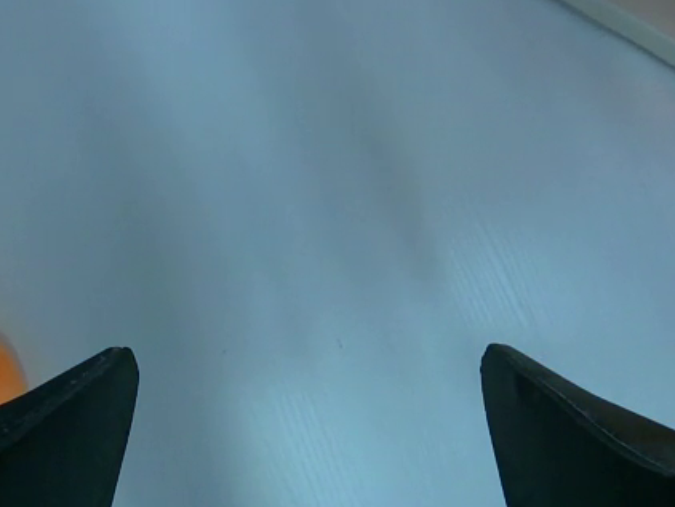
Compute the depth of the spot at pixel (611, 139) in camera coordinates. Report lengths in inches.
Maybe 20.4 inches.

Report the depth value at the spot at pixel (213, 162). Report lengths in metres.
Looks like 0.466 metres.

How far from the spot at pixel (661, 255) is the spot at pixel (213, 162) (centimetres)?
36.2 centimetres or so.

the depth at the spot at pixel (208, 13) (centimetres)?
Looks like 47.7 centimetres.

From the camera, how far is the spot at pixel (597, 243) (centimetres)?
Close to 50.6 centimetres.

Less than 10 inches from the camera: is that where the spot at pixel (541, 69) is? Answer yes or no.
No

